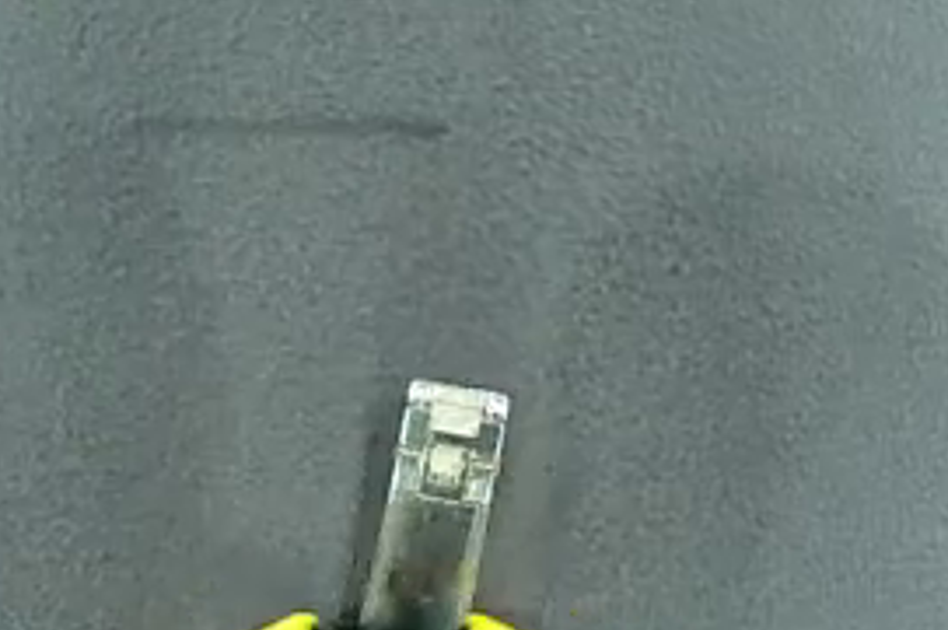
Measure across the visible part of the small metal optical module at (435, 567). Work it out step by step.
Real size ≈ 1.5 cm
Opposite edges: (376, 555), (476, 576)
Size in the image = sqrt((476 - 376)^2 + (576 - 555)^2) = 102 px
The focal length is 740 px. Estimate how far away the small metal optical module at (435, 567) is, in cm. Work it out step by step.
Distance from the camera = focal length * real size / size in the image = 740 * 1.5 / 102 = 10.9 cm
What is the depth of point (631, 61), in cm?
11.2
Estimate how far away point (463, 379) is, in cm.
10.9
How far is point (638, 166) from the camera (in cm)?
11.1
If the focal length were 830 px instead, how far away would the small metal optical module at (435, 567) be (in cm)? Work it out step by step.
Distance from the camera = focal length * real size / size in the image = 830 * 1.5 / 102 = 12.2 cm
